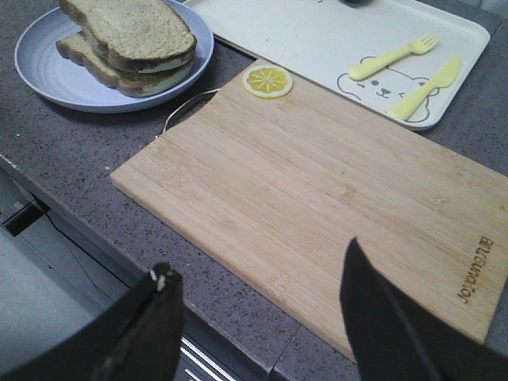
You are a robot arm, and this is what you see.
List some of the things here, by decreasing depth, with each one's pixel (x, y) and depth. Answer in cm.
white tray: [317, 40]; 53.6 cm
yellow fork: [423, 44]; 53.1 cm
blue plate: [38, 62]; 46.6 cm
bread sandwich: [75, 48]; 46.2 cm
yellow knife: [403, 109]; 45.1 cm
lemon slice: [263, 81]; 45.0 cm
bread sandwich: [134, 36]; 42.7 cm
wooden cutting board: [277, 192]; 36.1 cm

